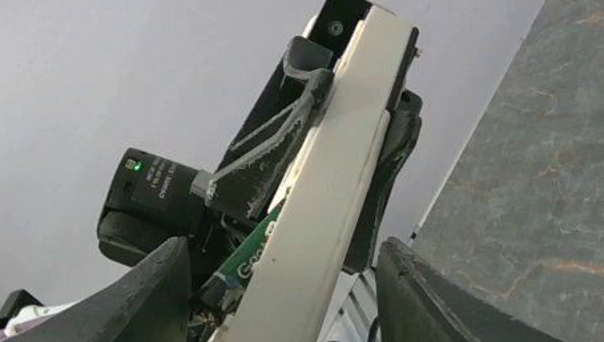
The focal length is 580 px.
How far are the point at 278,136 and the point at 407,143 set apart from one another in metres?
0.043

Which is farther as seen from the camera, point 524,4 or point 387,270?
point 524,4

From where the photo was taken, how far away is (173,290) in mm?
116

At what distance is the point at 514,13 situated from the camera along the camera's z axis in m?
0.730

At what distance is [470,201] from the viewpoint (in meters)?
0.628

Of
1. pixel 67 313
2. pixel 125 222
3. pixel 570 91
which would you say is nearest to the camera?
pixel 67 313

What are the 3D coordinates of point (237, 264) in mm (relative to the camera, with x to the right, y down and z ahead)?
(-17, 25, 154)

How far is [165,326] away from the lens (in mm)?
108

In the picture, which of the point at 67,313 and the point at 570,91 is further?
the point at 570,91

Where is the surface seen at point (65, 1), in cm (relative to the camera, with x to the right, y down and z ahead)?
(-27.2, -19.4, 65.8)

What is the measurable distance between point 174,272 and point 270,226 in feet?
0.139

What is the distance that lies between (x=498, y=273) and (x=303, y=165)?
41.5cm

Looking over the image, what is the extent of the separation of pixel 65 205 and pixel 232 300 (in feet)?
2.064

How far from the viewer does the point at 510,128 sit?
2.026 ft

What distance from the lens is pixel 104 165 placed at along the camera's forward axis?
27.76 inches

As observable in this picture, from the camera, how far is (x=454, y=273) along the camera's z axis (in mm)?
598

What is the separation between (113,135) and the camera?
0.699m

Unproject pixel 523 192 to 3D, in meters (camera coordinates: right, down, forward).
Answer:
(0.210, 0.021, 0.548)

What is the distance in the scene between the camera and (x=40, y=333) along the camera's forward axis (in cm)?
8.5

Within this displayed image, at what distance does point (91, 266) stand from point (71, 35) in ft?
0.947

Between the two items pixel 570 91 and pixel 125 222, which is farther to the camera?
pixel 570 91

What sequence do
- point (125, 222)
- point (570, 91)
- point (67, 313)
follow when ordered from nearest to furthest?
point (67, 313) → point (125, 222) → point (570, 91)

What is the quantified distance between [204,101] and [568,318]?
0.466m
